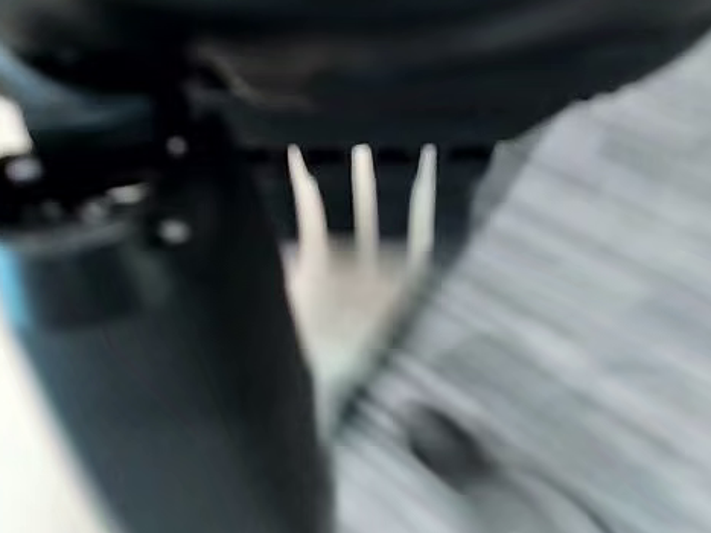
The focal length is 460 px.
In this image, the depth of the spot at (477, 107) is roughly 6.3 cm.
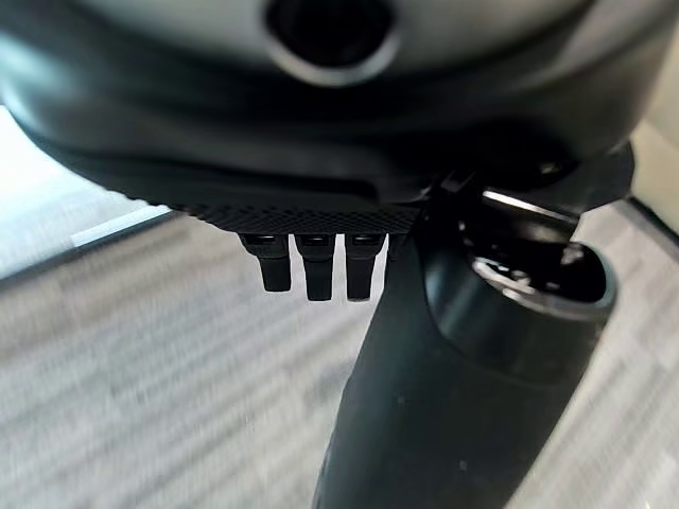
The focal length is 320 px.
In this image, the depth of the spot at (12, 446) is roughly 46.9 cm.
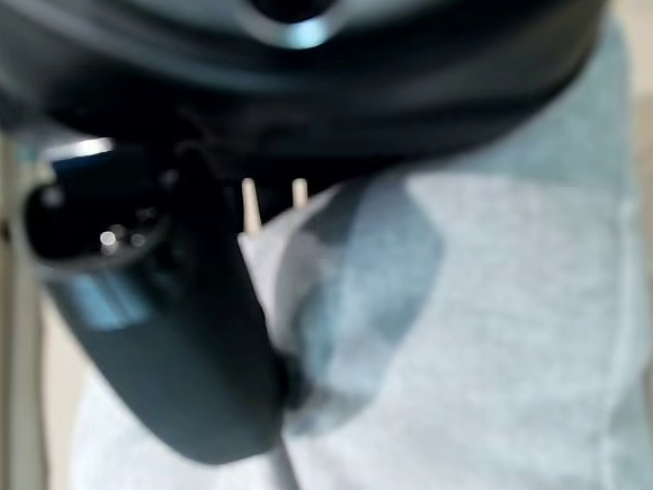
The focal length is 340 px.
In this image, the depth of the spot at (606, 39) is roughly 6.6 cm.
